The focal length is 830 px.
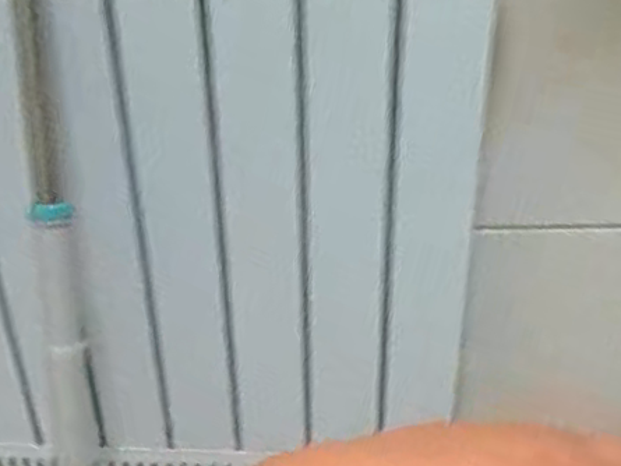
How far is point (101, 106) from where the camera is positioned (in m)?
0.724

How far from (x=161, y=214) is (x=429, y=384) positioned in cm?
30.8

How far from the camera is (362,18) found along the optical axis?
2.268 feet

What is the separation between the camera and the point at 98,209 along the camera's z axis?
2.500ft

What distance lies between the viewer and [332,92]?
2.361 feet

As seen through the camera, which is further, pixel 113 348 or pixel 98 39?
pixel 113 348

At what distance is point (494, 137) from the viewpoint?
0.811 metres

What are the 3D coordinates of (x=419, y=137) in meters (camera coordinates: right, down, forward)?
(0.091, -0.079, 0.733)

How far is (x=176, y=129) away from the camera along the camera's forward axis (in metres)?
0.734

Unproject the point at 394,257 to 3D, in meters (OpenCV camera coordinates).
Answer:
(0.077, 0.024, 0.783)

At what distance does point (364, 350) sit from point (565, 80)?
31.1cm

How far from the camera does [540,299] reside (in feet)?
3.161

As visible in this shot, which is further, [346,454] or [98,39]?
[98,39]

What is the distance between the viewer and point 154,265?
2.556 feet

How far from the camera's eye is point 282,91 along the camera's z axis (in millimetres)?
720

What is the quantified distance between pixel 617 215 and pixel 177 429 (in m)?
0.494

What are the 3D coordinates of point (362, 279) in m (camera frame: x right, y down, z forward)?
(0.048, 0.046, 0.796)

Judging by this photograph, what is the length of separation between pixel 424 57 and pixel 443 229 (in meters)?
0.152

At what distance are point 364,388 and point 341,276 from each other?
12.8 cm

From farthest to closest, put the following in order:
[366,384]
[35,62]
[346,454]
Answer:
[366,384] > [35,62] > [346,454]

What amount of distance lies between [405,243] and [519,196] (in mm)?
131

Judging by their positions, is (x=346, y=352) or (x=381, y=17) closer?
(x=381, y=17)

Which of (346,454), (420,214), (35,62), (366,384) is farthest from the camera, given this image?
(366,384)
